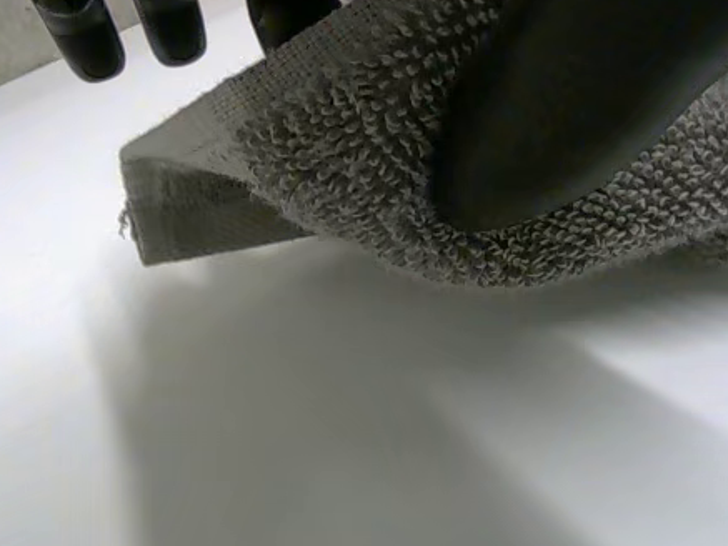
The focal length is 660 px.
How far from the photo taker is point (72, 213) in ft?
0.90

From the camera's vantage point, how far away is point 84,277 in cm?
22.7

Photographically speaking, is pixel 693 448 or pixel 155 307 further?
pixel 155 307

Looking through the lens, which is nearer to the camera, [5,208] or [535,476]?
[535,476]

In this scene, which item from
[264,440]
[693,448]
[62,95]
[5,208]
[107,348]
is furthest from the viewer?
[62,95]

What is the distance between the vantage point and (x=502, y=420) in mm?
133

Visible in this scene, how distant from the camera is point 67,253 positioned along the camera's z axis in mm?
245

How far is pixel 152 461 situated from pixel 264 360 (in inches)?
1.38

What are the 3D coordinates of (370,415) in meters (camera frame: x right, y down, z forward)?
(0.001, 0.031, 0.143)

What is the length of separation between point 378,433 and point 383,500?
0.052 ft

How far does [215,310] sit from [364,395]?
0.06 m

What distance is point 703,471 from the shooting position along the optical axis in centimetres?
11.3

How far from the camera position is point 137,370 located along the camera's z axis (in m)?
0.18

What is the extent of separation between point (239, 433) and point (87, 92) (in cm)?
37.3

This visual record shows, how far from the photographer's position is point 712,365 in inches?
5.07

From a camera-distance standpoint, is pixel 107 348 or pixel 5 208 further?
pixel 5 208

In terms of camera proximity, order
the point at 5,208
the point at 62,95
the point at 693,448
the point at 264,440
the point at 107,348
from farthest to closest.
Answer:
the point at 62,95, the point at 5,208, the point at 107,348, the point at 264,440, the point at 693,448

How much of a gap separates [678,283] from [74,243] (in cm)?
20.9

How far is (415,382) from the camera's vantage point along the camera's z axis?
0.482 ft

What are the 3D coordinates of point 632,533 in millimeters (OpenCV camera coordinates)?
(44, 43, 109)

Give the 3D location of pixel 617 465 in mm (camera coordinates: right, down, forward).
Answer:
(46, 35, 118)

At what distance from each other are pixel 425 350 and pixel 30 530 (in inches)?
3.74

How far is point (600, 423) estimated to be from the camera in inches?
4.96
